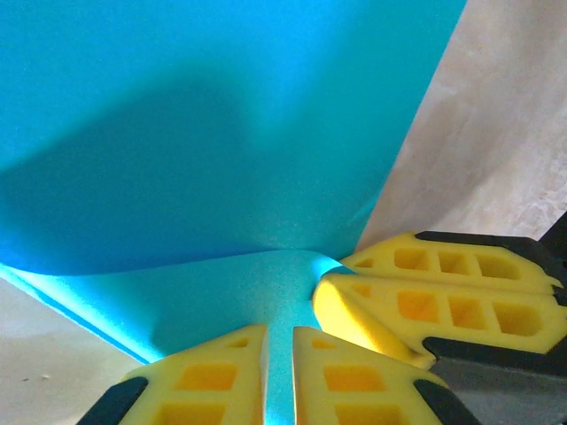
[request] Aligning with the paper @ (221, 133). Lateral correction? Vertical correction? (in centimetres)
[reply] 1.2 centimeters to the left, 5.6 centimeters up.
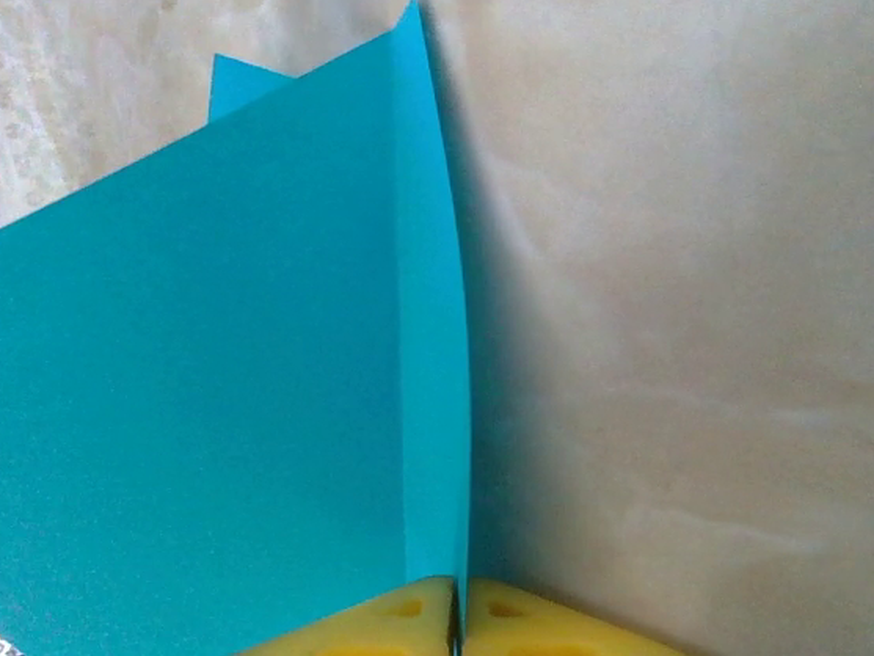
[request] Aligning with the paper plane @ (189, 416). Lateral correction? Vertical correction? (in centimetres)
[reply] 3.9 centimeters to the left, 2.8 centimeters up.
